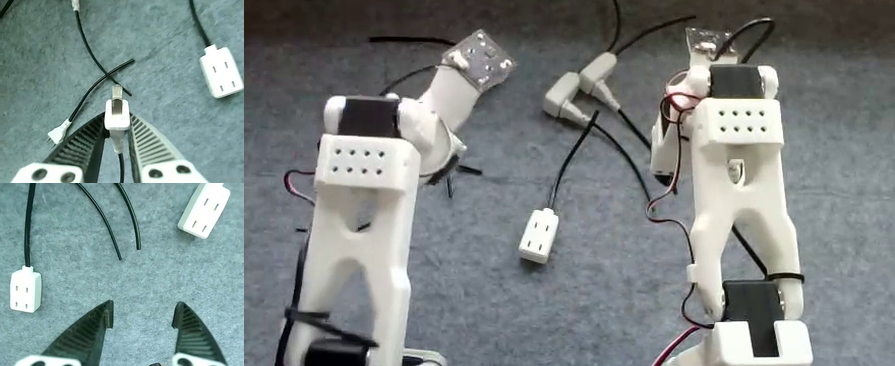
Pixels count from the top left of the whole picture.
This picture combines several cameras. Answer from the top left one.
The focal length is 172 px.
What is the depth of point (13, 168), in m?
0.298
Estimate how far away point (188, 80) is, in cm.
21.1
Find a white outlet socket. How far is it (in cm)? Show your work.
Pixel: (222, 76)
Edge pixels: (210, 45), (229, 94)
Span in pixels = √((229 - 210)² + (94 - 45)²) = 53 px
Physical span ≈ 5.7 cm
Distance from the camera = focal length · physical span / span in pixels = 172 · 5.7 / 53 = 18.5 cm
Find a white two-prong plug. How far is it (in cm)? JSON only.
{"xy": [117, 113], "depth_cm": 11.9}
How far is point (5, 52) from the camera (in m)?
0.266
